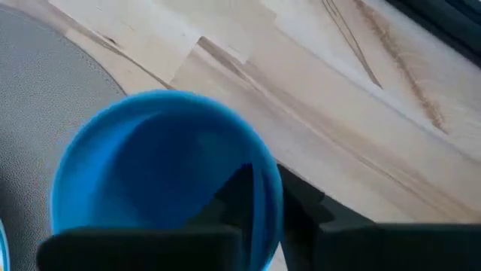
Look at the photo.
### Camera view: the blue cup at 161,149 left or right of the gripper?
Left.

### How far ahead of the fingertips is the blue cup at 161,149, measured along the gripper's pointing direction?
1.5 cm.

